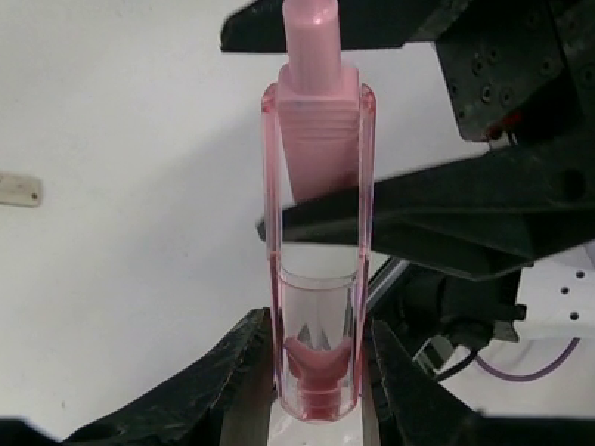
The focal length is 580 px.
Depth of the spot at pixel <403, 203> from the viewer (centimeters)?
The spot at pixel <403, 203> sits 14.6 cm from the camera.
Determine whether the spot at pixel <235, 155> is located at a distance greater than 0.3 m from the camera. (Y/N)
Y.
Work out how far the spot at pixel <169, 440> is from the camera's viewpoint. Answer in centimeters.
Looking through the camera, the spot at pixel <169, 440> is about 6.8 cm away.
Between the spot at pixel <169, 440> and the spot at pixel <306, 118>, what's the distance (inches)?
A straight line from the spot at pixel <169, 440> to the spot at pixel <306, 118> would be 3.2 in long.
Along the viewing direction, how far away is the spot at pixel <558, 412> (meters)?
From where the picture was taken, the spot at pixel <558, 412> is about 0.713 m away.
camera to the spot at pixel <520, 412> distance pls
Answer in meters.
Relative to the camera, the spot at pixel <520, 412> sits at a depth of 0.675 m.
